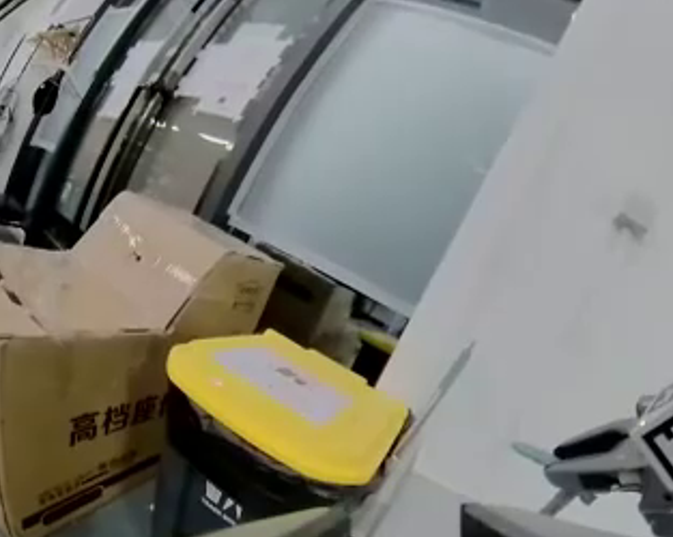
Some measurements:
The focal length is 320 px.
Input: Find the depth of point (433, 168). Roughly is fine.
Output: about 113 centimeters
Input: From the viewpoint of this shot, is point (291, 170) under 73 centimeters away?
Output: nope
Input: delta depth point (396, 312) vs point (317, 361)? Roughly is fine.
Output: about 41 centimeters
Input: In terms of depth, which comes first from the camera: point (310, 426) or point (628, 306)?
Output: point (310, 426)
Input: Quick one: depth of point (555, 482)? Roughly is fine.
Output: about 24 centimeters
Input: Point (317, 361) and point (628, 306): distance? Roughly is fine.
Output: about 74 centimeters
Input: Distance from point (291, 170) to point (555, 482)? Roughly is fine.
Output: about 133 centimeters
